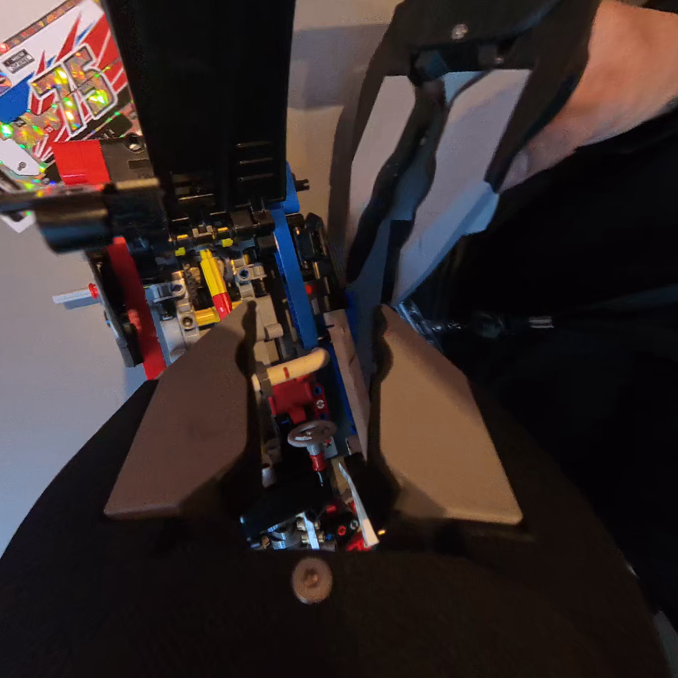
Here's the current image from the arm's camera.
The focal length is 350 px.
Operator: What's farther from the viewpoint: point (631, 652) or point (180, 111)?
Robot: Point (180, 111)
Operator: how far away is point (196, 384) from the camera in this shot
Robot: 8.8 cm
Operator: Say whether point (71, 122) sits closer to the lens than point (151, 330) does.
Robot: Nope
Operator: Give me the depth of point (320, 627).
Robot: 4.5 cm
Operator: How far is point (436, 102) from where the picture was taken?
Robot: 18.2 cm
